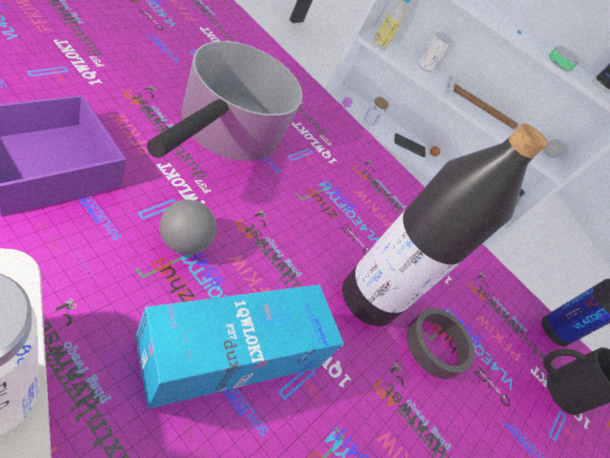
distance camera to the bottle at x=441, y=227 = 480 mm
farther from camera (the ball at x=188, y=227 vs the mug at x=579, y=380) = the mug
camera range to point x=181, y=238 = 524 mm
